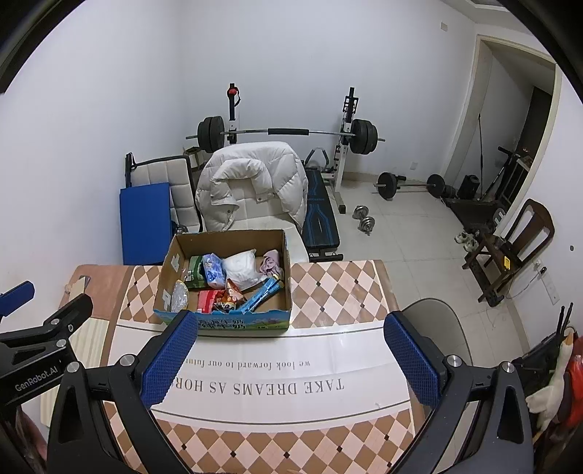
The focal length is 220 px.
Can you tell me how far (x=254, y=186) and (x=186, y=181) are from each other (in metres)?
0.359

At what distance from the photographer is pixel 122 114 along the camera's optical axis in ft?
2.545

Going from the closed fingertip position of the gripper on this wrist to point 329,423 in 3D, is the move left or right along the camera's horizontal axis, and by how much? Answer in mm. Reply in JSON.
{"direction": "right", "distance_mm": 82}

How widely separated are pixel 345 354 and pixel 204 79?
2.169 meters

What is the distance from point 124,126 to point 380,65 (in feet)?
6.776

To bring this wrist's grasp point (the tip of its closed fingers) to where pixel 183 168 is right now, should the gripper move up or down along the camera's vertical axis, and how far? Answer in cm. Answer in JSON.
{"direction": "up", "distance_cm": 42.5}

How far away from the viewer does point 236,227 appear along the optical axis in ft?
3.904

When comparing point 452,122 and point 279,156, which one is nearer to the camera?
point 279,156

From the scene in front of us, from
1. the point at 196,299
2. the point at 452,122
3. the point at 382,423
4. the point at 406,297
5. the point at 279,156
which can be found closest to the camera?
the point at 382,423

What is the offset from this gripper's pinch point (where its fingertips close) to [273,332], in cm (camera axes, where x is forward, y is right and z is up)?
(40.2, -4.6, -18.1)

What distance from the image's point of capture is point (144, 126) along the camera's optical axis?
1.025 meters

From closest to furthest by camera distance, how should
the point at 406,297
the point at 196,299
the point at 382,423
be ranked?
1. the point at 382,423
2. the point at 196,299
3. the point at 406,297

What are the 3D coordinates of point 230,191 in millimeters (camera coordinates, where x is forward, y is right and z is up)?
(1089, -309, 273)

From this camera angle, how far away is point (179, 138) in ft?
5.161

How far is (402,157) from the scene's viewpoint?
84.90 inches

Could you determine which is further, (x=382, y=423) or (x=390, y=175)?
(x=390, y=175)

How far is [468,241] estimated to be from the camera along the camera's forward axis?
1.722 meters

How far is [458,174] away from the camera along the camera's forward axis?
7.210ft

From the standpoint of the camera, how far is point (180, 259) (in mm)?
618

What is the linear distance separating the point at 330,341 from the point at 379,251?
1311mm

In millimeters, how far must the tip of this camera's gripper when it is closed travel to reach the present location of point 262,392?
421

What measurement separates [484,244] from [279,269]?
178.6 centimetres

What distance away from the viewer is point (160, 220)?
98.0 centimetres

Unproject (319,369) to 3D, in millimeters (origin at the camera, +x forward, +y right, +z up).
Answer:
(468, 66, -291)

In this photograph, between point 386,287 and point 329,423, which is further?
point 386,287

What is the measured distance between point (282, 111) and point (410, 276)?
1769mm

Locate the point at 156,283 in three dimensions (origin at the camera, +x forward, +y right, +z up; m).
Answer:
(0.596, -0.418, -0.118)
